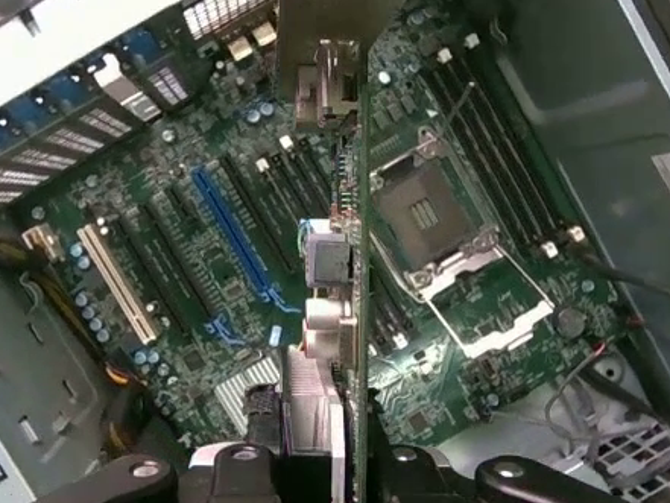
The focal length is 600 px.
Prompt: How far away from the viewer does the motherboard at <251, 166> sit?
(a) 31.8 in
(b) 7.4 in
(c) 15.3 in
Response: (c)

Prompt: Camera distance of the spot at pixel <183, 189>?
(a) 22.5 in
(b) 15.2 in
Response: (b)

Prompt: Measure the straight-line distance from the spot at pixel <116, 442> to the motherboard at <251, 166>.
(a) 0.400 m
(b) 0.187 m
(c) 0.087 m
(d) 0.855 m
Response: (b)

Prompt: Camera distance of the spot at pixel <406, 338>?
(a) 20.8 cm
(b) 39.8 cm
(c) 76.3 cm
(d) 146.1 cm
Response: (b)

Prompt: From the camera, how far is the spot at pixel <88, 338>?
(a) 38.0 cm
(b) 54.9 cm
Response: (a)

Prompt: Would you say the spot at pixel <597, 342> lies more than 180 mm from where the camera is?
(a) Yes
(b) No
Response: (a)

